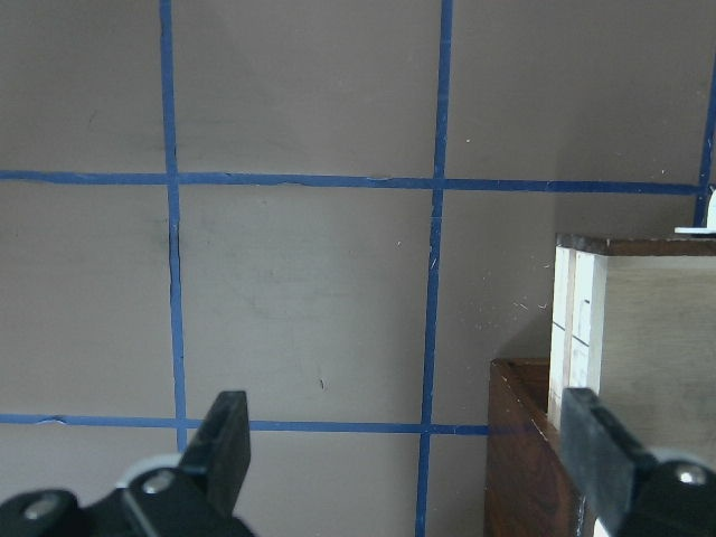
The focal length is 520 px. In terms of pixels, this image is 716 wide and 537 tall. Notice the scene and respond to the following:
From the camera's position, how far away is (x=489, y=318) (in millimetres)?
485

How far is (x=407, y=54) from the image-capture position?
44.6 cm

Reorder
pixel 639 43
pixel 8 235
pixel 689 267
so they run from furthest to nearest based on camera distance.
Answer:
pixel 8 235 → pixel 639 43 → pixel 689 267

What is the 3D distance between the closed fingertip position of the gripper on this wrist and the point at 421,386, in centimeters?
34.8

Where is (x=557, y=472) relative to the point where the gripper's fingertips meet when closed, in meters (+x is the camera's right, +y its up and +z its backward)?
(0.108, -0.090, -0.169)

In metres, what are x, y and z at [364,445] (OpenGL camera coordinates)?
(-0.003, -0.174, -0.508)

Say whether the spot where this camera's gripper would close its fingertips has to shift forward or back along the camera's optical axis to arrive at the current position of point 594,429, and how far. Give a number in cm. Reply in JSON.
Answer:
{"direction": "back", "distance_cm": 3.8}

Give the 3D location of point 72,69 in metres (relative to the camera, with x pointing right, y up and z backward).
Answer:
(-0.254, 0.170, -0.449)

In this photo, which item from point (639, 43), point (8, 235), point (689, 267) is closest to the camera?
point (689, 267)

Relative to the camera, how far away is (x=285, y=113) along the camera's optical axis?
17.91 inches

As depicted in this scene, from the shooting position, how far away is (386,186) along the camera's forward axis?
1.527 feet

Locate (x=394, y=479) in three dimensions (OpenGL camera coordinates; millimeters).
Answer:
(27, -209, -514)

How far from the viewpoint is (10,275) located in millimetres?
480

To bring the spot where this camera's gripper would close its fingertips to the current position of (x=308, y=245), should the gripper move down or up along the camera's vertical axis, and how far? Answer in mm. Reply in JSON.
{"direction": "up", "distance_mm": 58}

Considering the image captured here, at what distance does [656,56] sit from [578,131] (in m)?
0.089

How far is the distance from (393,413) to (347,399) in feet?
0.151

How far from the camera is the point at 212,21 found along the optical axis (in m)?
0.442

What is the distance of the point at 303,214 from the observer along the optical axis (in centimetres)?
47.0

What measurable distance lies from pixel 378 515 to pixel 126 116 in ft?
1.454

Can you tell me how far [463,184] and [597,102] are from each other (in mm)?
134

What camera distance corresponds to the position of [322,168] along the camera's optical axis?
0.463m

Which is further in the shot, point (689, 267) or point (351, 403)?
point (351, 403)

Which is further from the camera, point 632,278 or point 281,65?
point 281,65

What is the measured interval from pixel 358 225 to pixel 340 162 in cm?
5.8

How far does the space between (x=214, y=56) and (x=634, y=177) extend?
38.2 centimetres

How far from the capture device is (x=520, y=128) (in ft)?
1.499

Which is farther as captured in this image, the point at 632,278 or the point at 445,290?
the point at 445,290
